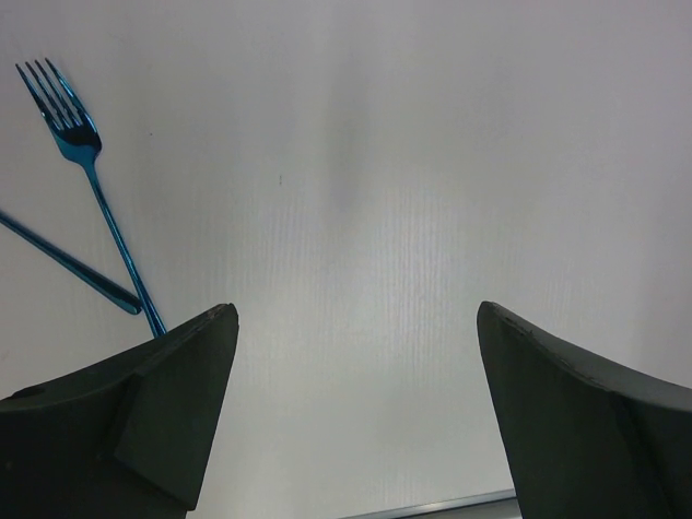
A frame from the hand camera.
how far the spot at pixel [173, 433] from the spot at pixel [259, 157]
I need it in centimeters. 21.6 cm
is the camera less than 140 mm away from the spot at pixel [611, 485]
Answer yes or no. Yes.
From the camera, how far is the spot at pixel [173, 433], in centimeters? 10.0 cm from the camera.
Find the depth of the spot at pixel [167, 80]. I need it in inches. 10.5 in.
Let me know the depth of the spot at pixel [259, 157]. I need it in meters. The spot at pixel [259, 157] sits about 0.286 m away.
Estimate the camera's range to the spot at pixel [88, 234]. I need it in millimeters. 271 mm.
